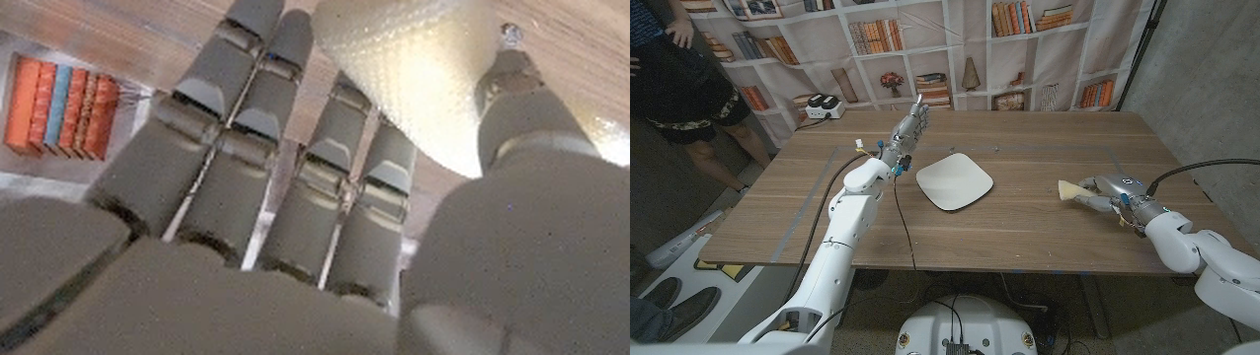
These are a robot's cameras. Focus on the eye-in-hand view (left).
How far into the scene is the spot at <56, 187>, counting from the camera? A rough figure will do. approximately 63 centimeters
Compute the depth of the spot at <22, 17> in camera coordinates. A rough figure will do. approximately 50 centimeters
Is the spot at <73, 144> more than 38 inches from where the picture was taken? no
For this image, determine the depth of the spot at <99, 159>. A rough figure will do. approximately 64 centimeters
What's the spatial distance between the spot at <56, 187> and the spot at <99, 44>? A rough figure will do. approximately 22 centimeters
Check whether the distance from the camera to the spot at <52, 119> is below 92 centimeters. yes
